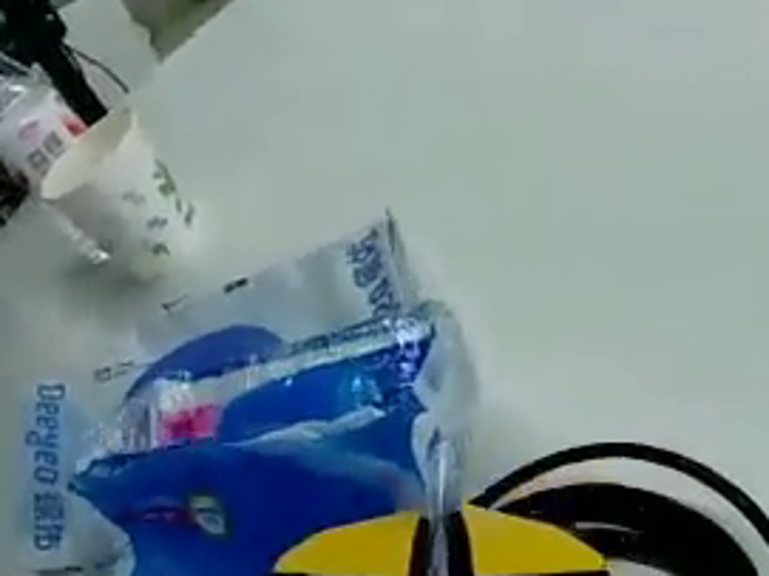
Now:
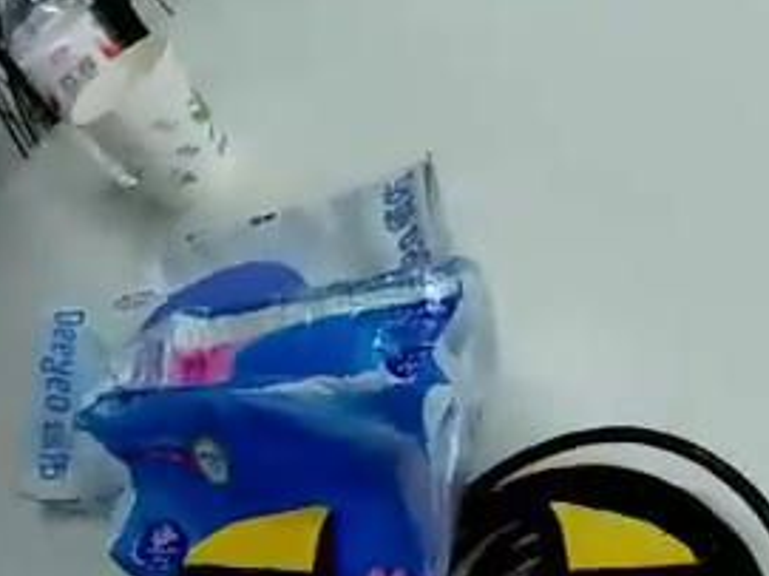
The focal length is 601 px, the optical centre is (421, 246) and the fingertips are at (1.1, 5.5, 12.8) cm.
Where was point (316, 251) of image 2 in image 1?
[289, 310]
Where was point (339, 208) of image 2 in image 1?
[306, 269]
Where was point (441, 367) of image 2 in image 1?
[422, 402]
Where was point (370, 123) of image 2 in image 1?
[331, 186]
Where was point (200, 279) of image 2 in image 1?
[177, 347]
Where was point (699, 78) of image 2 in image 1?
[645, 115]
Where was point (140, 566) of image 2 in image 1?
out of view
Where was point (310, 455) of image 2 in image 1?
[307, 495]
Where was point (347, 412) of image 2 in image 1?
[339, 451]
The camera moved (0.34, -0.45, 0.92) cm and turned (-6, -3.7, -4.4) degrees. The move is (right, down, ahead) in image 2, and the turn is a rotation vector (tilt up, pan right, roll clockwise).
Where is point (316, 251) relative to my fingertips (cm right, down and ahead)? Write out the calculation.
In image 1: (289, 310)
Lens distortion: too large to triangulate
Estimated depth: about 23.6 cm
Right of the camera = (x - centre x) * depth / focal length = (316 - 421) * 23.6 / 601 = -4.1 cm
Down from the camera = (y - centre y) * depth / focal length = (251 - 246) * 23.6 / 601 = 0.2 cm
From the fingertips = (right, down, depth) - fingertips = (-4.1, 0.2, 23.6) - (1.1, 5.5, 12.8) = (-5.2, -5.3, 10.8) cm
Would closing now pinch that exact spot? no
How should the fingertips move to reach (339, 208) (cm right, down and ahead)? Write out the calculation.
In image 1: (306, 269)
Lens distortion: too large to triangulate
Estimated depth: about 24.6 cm
Right of the camera = (x - centre x) * depth / focal length = (339 - 421) * 24.6 / 601 = -3.4 cm
Down from the camera = (y - centre y) * depth / focal length = (208 - 246) * 24.6 / 601 = -1.6 cm
From the fingertips = (right, down, depth) - fingertips = (-3.4, -1.6, 24.6) - (1.1, 5.5, 12.8) = (-4.5, -7.1, 11.8) cm
Would closing now pinch that exact spot? no
